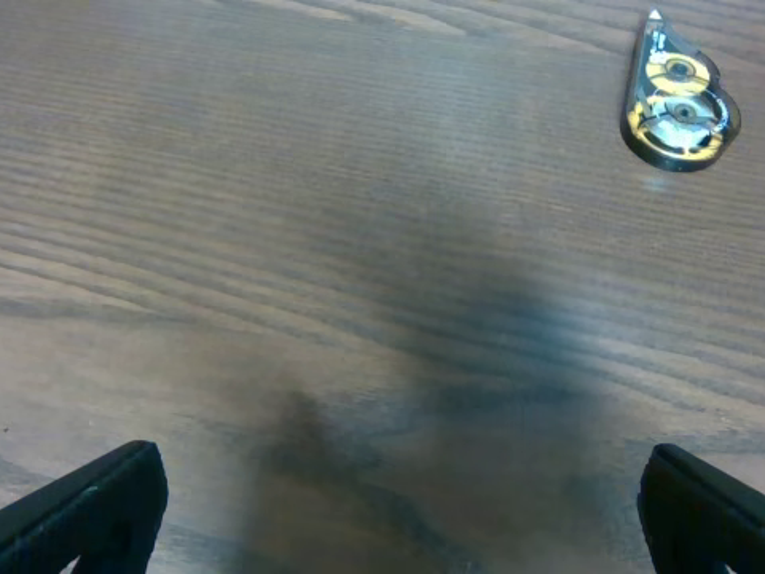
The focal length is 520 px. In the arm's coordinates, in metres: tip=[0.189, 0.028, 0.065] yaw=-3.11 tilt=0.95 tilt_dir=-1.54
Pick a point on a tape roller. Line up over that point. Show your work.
Tape roller: at (679, 114)
Where the gripper would land: (394, 510)
Offset right in the picture ≈ 0.123 m
Offset up in the picture ≈ 0.159 m
Picture right, in the arm's axes = (cos(yaw), sin(yaw)) = (cos(-3.11), sin(-3.11)) = (-1.000, -0.032)
Picture up, in the arm's axes = (-sin(yaw), cos(yaw)) = (0.032, -1.000)
Move = offset right × picture right + offset up × picture up = 0.123 × (-1.000, -0.032) + 0.159 × (0.032, -1.000) = (-0.118, -0.163) m
New position = tip + move = (0.189, 0.028) + (-0.118, -0.163) = (0.071, -0.135) m
Distance to move = √((-0.118)² + (-0.163)²) = 0.201 m
Lined up to begin with (within 0.02 m)? 0.201 ≥ 0.02, so no
